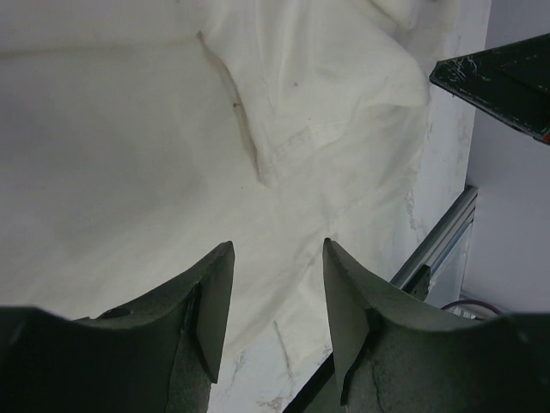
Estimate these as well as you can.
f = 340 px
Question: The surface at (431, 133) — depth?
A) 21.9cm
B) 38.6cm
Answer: B)

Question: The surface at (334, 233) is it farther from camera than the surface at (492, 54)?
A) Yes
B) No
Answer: A)

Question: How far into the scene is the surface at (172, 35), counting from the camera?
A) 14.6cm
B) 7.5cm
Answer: A)

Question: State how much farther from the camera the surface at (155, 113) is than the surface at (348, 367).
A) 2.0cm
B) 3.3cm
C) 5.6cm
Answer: C)

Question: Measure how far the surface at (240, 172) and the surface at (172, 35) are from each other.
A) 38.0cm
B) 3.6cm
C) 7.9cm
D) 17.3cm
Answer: C)

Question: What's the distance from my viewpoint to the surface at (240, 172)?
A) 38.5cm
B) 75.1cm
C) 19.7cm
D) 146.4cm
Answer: C)

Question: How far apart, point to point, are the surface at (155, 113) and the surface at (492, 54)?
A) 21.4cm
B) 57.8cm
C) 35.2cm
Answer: A)

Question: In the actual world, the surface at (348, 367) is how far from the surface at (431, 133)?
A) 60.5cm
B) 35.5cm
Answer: B)

